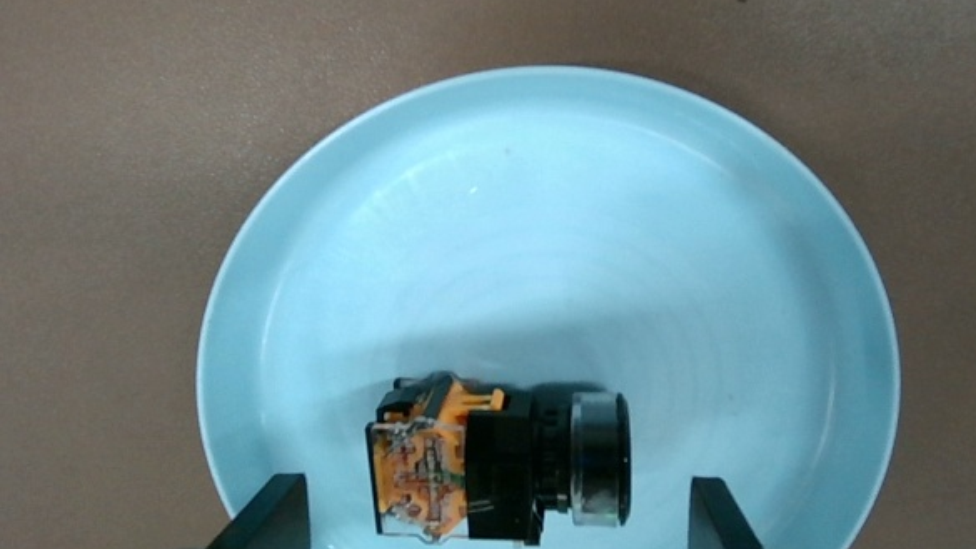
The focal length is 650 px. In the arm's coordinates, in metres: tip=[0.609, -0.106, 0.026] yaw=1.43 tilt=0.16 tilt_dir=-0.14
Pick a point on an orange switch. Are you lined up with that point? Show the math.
Orange switch: pixel (498, 456)
Going straight down, the gripper lands at: (498, 511)
Error right in the image ~ 0.000 m
Error up in the image ~ 0.015 m
Image right, in the arm's axes = (cos(yaw), sin(yaw)) = (cos(1.43), sin(1.43)) = (0.140, 0.990)
Image up, in the arm's axes = (-sin(yaw), cos(yaw)) = (-0.990, 0.140)
Move = error right * image right + error up * image up = 0.000 * (0.140, 0.990) + 0.015 * (-0.990, 0.140) = (-0.015, 0.002) m
New position = tip + move = (0.609, -0.106) + (-0.015, 0.002) = (0.594, -0.104) m
Distance to move = sqrt((-0.015)**2 + 0.002**2) = 0.015 m
Lined up (within 0.02 m)? 0.015 < 0.02, so yes
